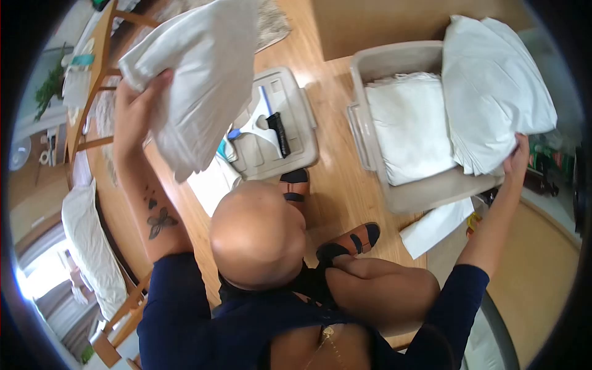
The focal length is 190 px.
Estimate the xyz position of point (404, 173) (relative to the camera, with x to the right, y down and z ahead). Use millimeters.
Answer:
(249, -38, 394)

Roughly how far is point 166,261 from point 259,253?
0.594 ft

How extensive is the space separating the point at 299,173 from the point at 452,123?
0.462 metres

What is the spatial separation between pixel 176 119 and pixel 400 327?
48.4 cm

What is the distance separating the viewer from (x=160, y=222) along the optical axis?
0.725 ft

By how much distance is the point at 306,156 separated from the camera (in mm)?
545

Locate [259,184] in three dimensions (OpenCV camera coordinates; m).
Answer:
(-0.049, -0.007, 0.243)

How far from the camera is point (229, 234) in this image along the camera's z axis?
0.207 m

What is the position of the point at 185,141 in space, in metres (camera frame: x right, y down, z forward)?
(-0.168, -0.072, 0.242)

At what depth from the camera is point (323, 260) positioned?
1.887 ft

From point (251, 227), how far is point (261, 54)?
1.841ft

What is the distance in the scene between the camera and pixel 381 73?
43.8 cm

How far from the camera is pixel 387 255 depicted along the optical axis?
63.9 cm

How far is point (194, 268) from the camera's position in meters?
0.276

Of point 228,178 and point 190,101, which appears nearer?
point 190,101

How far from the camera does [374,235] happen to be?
23.17 inches

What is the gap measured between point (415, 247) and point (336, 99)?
1.869ft

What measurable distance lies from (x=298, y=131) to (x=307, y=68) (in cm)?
20.6

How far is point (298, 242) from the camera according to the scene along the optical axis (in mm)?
267
